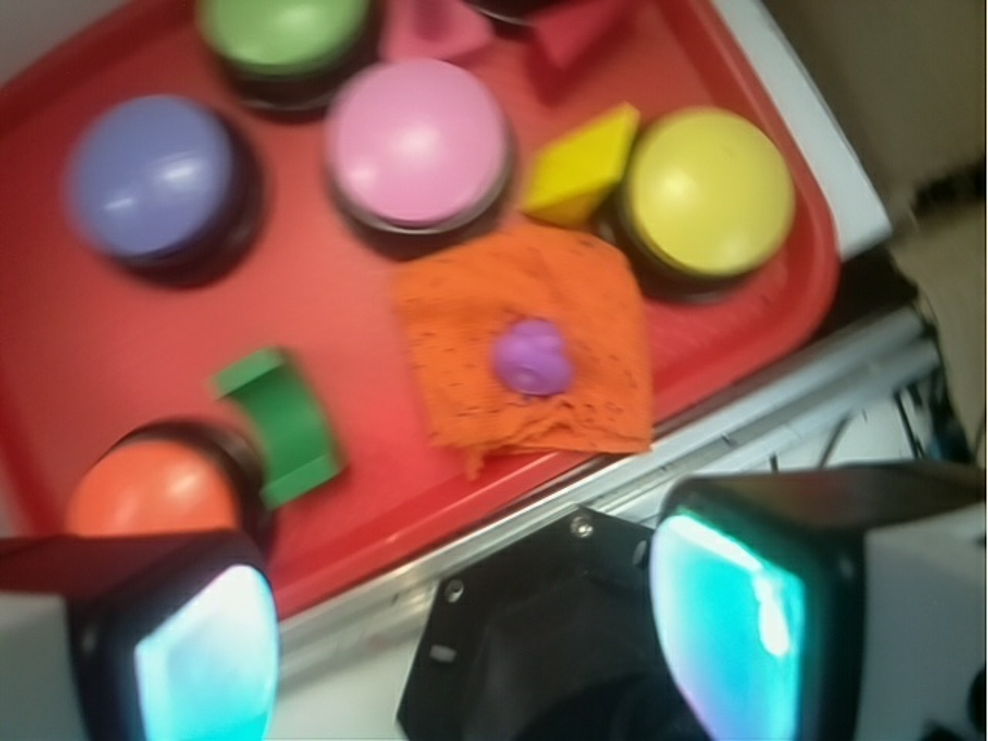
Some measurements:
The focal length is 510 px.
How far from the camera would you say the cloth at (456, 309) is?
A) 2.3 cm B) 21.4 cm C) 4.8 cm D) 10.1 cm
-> B
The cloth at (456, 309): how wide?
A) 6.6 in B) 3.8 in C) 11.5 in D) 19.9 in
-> B
